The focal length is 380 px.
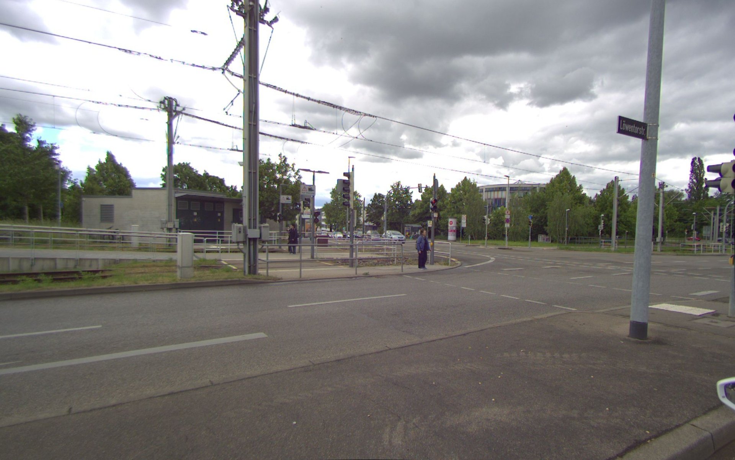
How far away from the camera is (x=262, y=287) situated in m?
9.24

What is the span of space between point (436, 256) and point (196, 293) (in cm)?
1472

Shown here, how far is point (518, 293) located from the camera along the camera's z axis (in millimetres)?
9048

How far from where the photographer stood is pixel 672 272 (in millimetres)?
14884

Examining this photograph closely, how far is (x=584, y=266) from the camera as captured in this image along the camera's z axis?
1680cm

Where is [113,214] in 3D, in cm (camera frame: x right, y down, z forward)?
(-1914, -128, 2807)

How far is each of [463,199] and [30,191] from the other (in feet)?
175

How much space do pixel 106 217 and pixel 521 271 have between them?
29.3 meters

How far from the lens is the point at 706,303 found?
7.94 metres

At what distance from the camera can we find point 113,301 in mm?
7138

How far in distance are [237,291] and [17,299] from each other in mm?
4011

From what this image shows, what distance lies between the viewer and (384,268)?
1326 cm

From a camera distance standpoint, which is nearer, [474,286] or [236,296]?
[236,296]

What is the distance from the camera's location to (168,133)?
2202cm

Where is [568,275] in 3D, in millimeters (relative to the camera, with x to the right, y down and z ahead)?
(6920, 1423, 13143)

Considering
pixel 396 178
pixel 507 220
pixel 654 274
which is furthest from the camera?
pixel 396 178

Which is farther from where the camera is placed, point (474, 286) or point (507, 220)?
point (507, 220)

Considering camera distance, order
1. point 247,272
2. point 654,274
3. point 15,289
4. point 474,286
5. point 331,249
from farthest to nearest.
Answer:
point 331,249 > point 654,274 > point 247,272 > point 474,286 > point 15,289

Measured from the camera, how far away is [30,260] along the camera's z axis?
42.0ft

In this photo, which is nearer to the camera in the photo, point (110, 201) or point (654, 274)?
point (654, 274)

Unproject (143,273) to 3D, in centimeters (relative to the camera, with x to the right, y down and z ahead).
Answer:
(-657, 114, 1091)

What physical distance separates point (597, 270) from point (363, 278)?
10.1 metres

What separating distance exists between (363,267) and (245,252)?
14.9ft
